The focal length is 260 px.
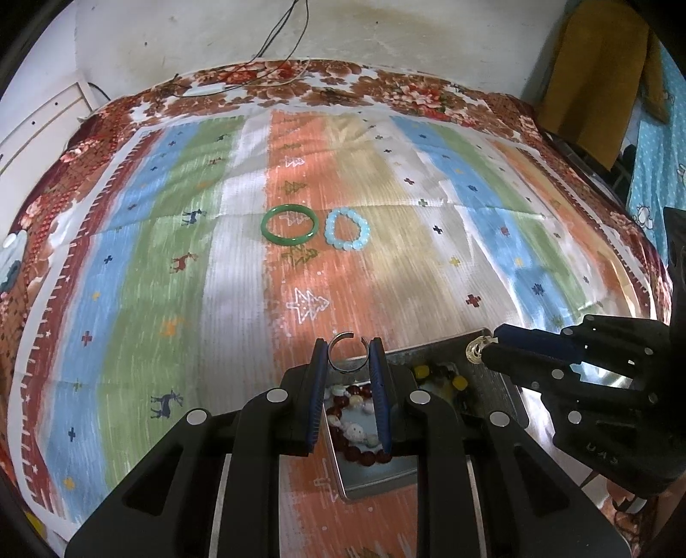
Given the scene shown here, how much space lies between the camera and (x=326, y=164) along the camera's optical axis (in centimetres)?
41.8

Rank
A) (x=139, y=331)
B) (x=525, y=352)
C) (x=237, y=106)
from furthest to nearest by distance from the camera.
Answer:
(x=237, y=106) > (x=139, y=331) > (x=525, y=352)

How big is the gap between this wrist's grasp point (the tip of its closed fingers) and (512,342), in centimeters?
9.8

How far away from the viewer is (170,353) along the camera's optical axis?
0.200 meters

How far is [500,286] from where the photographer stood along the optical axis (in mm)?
303

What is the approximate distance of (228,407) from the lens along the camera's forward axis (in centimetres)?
18.4

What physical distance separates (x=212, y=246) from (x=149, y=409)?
19.6 centimetres

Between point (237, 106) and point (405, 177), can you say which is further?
point (237, 106)

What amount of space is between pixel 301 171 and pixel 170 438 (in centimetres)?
41.2

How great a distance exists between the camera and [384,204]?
1.210 ft

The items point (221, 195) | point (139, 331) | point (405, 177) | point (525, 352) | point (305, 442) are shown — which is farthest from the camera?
point (405, 177)

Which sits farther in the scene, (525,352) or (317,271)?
(317,271)

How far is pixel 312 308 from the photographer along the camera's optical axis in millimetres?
259

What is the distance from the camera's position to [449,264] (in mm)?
321

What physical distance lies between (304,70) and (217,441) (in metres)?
1.025

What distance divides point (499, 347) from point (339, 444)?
139mm

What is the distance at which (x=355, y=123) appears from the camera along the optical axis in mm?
540

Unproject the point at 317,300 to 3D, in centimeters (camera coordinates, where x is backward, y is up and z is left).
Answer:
(-26.5, -1.7, 3.0)

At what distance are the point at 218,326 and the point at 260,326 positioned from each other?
0.041 metres

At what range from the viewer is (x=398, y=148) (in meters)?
0.488

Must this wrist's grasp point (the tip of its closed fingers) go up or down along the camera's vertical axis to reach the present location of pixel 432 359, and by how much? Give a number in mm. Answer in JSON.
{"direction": "down", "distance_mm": 28}

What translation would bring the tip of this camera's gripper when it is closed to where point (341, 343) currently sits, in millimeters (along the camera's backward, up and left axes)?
(-112, -21, 5)

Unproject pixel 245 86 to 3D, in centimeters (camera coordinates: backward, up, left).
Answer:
(-62.4, 63.1, 32.7)

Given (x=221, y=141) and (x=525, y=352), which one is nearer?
(x=525, y=352)

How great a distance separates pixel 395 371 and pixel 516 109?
4.310ft

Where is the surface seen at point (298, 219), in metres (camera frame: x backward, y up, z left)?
(-0.332, 0.083, 0.065)

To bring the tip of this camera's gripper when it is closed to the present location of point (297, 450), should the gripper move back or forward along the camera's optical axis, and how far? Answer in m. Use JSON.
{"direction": "back", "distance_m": 0.065}
